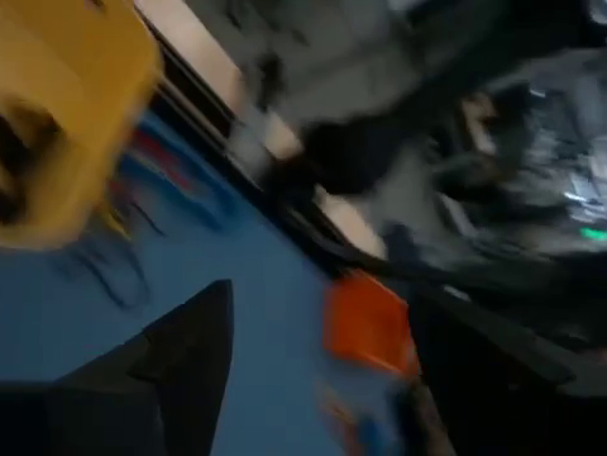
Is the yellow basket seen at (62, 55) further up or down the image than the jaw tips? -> up
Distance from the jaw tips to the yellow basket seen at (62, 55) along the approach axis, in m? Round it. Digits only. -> 0.24
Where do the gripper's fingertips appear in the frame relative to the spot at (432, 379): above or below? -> above
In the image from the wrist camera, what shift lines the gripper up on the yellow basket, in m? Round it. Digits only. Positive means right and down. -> -0.18, -0.08
